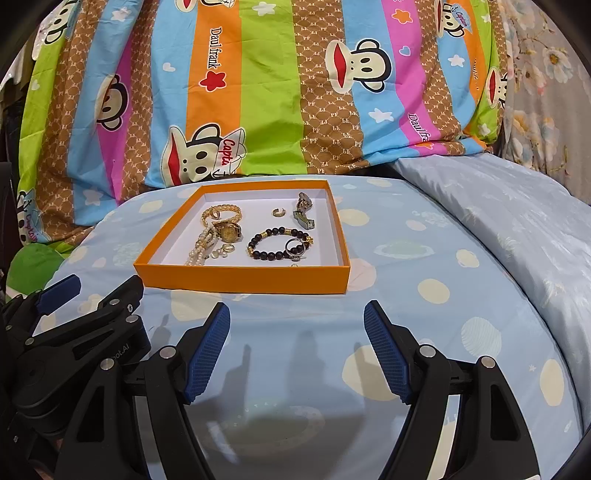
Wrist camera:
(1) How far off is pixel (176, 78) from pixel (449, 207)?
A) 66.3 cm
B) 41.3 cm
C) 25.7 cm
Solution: A) 66.3 cm
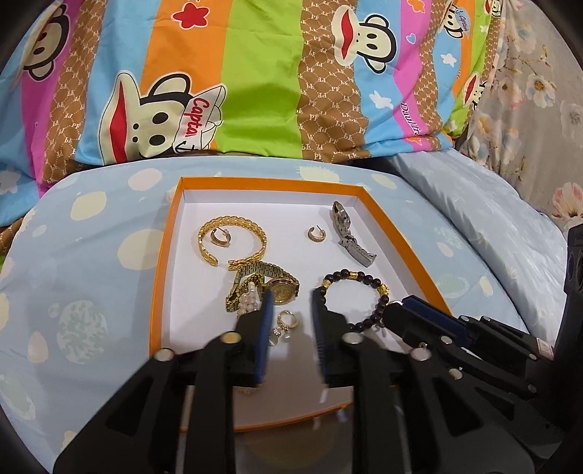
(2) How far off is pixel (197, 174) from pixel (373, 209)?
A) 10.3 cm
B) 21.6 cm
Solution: B) 21.6 cm
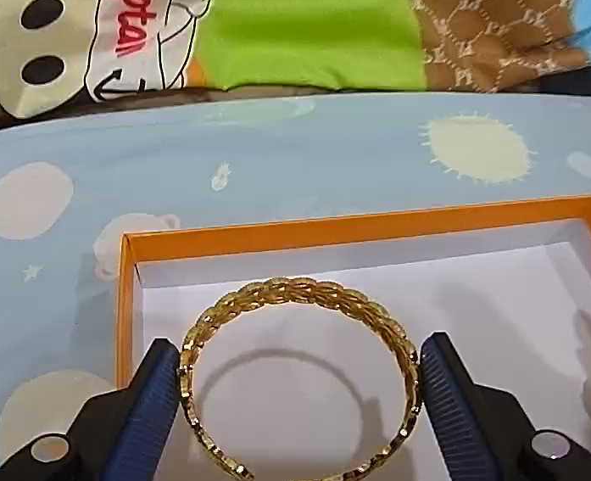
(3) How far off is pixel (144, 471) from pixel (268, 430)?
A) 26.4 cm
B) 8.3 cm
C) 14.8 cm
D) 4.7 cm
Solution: B) 8.3 cm
